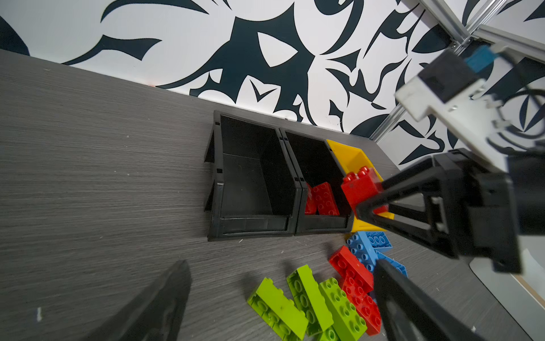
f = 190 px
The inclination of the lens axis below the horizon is 38 degrees.
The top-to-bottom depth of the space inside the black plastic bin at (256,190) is 8 centimeters.
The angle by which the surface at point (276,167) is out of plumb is 0 degrees.
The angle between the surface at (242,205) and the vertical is 87 degrees.
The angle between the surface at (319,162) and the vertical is 0 degrees.
